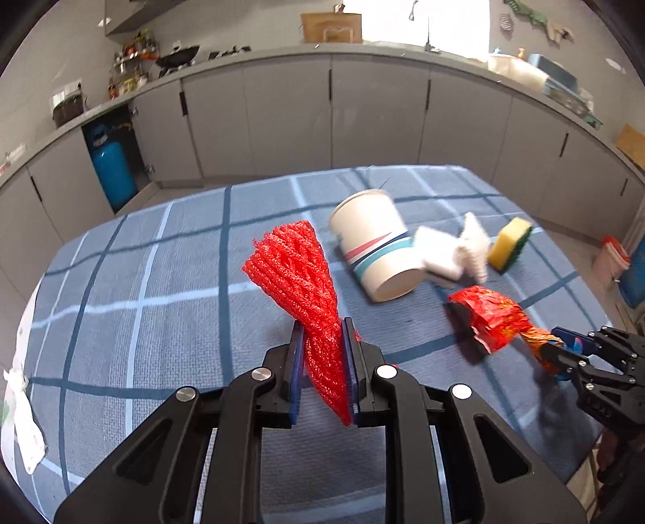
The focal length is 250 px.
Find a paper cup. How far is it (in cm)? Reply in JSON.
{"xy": [375, 241], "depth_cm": 20.0}
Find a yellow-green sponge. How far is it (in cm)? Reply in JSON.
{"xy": [514, 235], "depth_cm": 21.0}
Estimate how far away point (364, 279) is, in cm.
20.6
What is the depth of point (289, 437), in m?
0.141
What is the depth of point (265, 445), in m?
0.136
